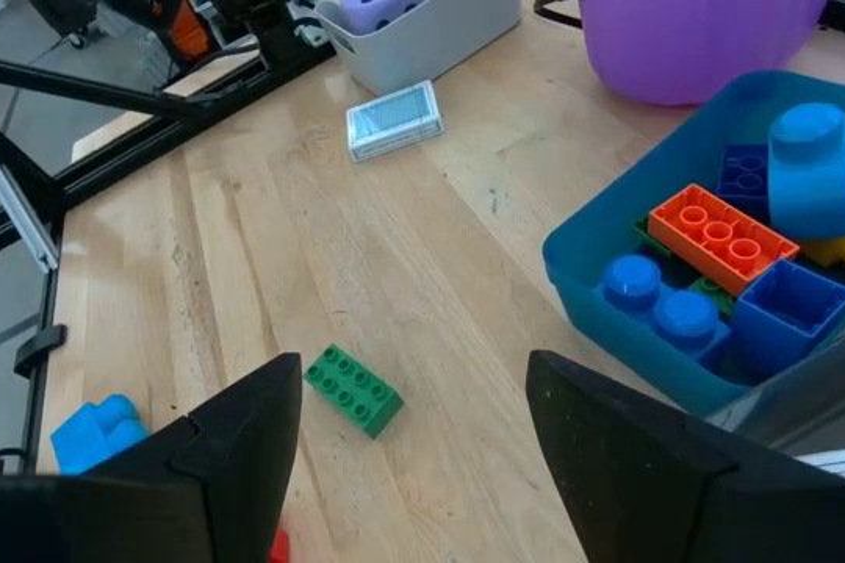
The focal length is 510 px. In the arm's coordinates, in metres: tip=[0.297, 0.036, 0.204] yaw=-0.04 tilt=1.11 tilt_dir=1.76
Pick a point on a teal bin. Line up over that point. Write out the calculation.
Teal bin: pixel (731, 122)
Spot straight below the gripper: (551, 558)
Offset right in the picture ≈ 0.167 m
Offset up in the picture ≈ 0.223 m
Picture right, in the arm's axes = (cos(yaw), sin(yaw)) = (cos(-0.04), sin(-0.04)) = (0.999, -0.040)
Picture up, in the arm's axes = (-sin(yaw), cos(yaw)) = (0.040, 0.999)
Move = offset right × picture right + offset up × picture up = 0.167 × (0.999, -0.040) + 0.223 × (0.040, 0.999) = (0.176, 0.216) m
Goal = tip + move = (0.297, 0.036) + (0.176, 0.216) = (0.473, 0.252) m
Distance to move = √(0.176² + 0.216²) = 0.279 m
Already lined up (within 0.02 m)? 0.279 ≥ 0.02, so no
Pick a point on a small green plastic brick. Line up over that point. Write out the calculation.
Small green plastic brick: pixel (359, 393)
Spot straight below the gripper: (551, 558)
Offset right in the picture ≈ -0.094 m
Offset up in the picture ≈ 0.098 m
Picture right, in the arm's axes = (cos(yaw), sin(yaw)) = (cos(-0.04), sin(-0.04)) = (0.999, -0.040)
Picture up, in the arm's axes = (-sin(yaw), cos(yaw)) = (0.040, 0.999)
Move = offset right × picture right + offset up × picture up = -0.094 × (0.999, -0.040) + 0.098 × (0.040, 0.999) = (-0.090, 0.102) m
Goal = tip + move = (0.297, 0.036) + (-0.090, 0.102) = (0.207, 0.138) m
Distance to move = √((-0.090)² + 0.102²) = 0.136 m
Already lined up (within 0.02 m)? 0.136 ≥ 0.02, so no
